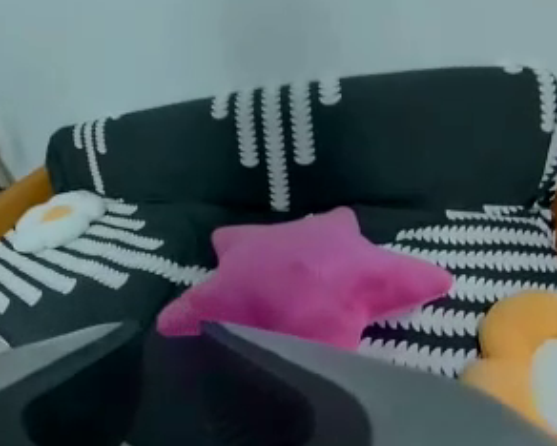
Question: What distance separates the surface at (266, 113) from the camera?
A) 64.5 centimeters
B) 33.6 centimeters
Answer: A) 64.5 centimeters

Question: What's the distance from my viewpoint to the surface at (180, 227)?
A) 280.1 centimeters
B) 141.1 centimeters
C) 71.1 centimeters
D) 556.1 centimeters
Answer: C) 71.1 centimeters

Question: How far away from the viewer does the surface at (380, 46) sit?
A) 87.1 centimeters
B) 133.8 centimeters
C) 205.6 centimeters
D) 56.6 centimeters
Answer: D) 56.6 centimeters

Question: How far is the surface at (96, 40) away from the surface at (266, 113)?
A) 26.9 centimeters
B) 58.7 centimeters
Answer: B) 58.7 centimeters

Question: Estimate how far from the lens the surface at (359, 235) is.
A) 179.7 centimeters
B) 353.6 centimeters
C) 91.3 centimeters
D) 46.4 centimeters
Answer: D) 46.4 centimeters

